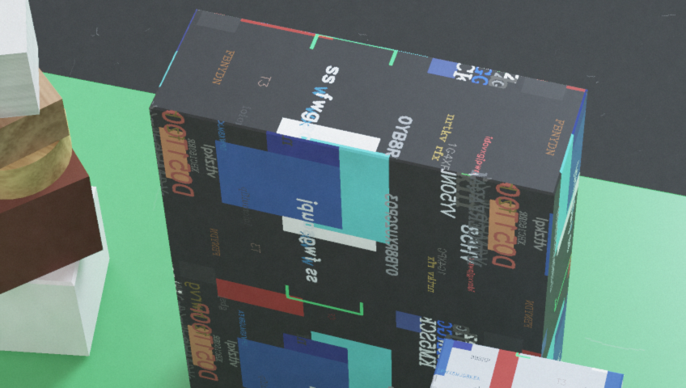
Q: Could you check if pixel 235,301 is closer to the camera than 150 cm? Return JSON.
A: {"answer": true}
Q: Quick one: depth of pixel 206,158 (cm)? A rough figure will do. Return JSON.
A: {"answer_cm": 85}
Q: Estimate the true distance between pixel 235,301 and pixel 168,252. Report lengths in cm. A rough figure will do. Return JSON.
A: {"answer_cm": 15}
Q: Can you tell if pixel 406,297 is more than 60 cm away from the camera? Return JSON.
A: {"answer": true}
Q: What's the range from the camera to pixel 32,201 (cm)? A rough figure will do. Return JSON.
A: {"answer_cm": 94}
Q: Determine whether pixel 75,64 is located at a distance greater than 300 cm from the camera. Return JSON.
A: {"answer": false}
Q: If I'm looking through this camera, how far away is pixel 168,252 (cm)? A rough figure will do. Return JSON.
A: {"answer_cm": 107}
